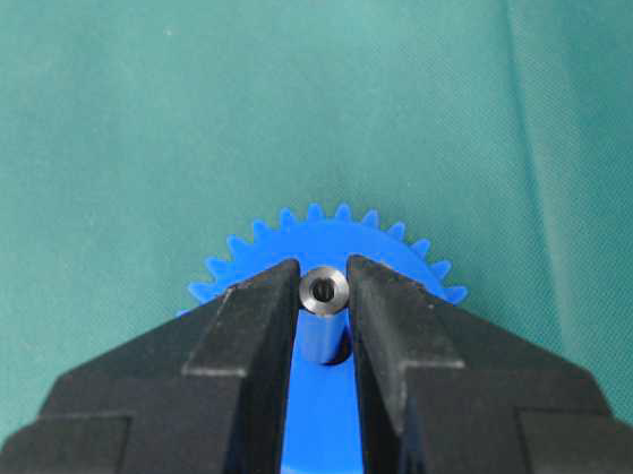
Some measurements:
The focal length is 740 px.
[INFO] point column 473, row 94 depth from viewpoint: 256 mm.
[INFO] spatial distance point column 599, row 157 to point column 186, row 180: 138 mm.
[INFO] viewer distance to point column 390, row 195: 245 mm.
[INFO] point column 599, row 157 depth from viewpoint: 241 mm.
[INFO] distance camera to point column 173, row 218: 248 mm.
